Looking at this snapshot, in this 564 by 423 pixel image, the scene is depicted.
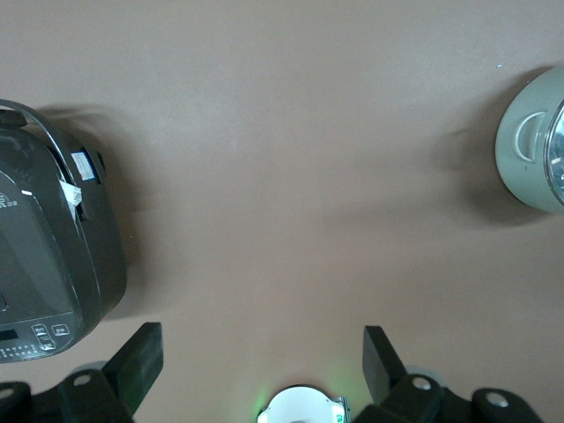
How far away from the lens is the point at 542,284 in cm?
67.0

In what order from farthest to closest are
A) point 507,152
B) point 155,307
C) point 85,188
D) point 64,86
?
point 155,307 > point 64,86 > point 507,152 > point 85,188

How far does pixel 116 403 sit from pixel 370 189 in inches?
22.97

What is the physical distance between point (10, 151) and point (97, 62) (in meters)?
0.23

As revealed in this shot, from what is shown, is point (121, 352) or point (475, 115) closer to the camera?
point (121, 352)

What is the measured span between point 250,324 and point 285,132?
38.5 cm

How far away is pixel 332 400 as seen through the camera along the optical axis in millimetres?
732

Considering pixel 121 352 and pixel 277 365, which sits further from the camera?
pixel 277 365

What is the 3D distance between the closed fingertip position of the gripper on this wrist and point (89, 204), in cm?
45.9

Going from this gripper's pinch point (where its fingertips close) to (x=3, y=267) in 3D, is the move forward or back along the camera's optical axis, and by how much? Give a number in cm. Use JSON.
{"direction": "forward", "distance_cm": 28.6}

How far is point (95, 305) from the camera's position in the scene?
20.43 inches

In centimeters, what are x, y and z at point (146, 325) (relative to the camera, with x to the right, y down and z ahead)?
(-6.0, 4.8, 14.8)

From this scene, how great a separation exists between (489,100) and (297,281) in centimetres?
47.5

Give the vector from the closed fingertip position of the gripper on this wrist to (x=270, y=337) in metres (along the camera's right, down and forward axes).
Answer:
(-0.020, 0.189, 0.534)

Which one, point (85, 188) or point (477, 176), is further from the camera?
point (477, 176)

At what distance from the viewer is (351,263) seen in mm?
661

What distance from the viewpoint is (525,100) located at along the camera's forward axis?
1.751ft

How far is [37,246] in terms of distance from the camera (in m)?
0.44

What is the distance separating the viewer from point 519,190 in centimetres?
56.4

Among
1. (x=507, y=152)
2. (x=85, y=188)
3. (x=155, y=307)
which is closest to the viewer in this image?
(x=85, y=188)

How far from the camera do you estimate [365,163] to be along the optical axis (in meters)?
0.62

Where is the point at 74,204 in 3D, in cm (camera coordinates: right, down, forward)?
(-29.7, -1.6, 47.9)

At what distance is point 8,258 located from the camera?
447 millimetres

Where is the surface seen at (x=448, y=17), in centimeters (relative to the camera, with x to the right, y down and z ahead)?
(27.1, -32.9, 56.2)

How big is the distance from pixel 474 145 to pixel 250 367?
616 millimetres

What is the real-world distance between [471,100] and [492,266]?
0.32m

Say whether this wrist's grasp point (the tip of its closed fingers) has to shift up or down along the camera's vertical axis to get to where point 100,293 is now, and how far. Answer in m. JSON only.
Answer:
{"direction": "down", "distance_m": 0.059}
